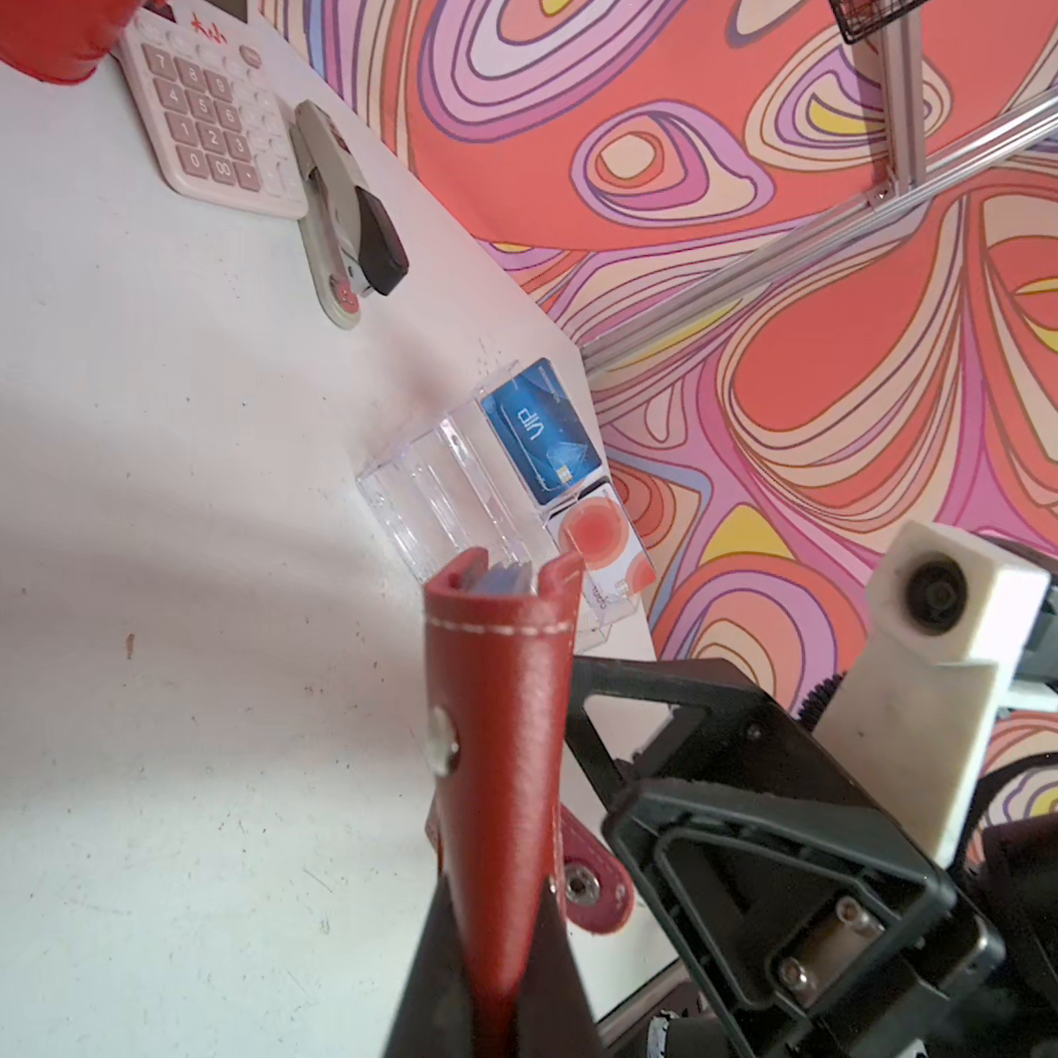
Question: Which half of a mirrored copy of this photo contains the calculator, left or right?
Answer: right

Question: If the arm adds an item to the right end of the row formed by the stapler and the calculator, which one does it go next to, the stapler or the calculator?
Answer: the stapler

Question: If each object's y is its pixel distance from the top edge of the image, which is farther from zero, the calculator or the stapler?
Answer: the stapler

